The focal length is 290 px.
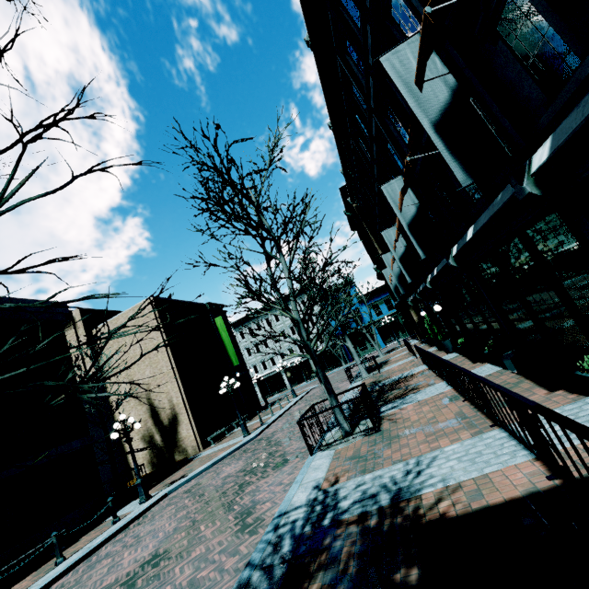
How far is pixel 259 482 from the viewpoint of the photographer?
861 cm

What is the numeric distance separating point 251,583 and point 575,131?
6970mm

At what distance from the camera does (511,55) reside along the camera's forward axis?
13.5ft

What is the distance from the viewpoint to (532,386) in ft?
21.2

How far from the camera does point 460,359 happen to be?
12.3 m

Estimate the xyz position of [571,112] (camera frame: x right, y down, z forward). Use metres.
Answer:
(3.18, -2.08, 3.38)

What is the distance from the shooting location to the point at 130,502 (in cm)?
1338

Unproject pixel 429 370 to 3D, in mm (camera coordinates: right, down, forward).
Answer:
(5905, 3325, 12898)

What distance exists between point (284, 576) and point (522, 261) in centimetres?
715

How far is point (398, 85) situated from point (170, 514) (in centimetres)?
1287

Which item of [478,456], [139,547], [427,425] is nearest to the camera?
[478,456]

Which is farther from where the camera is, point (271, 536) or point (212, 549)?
point (212, 549)

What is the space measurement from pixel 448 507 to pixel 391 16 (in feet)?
30.7

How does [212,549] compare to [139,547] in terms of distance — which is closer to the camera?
[212,549]

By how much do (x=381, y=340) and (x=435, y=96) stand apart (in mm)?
39243

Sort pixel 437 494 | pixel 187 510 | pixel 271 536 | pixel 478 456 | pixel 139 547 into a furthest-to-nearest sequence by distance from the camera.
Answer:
pixel 187 510, pixel 139 547, pixel 271 536, pixel 478 456, pixel 437 494

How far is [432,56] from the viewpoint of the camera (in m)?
5.02

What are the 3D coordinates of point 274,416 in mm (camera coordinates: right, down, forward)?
(-1393, 8585, 20734)

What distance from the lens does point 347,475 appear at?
6.18 metres

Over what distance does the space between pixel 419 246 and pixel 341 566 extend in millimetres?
8364

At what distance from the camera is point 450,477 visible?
445 centimetres

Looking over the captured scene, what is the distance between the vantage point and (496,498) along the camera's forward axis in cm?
365

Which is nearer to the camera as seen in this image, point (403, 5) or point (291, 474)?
point (403, 5)
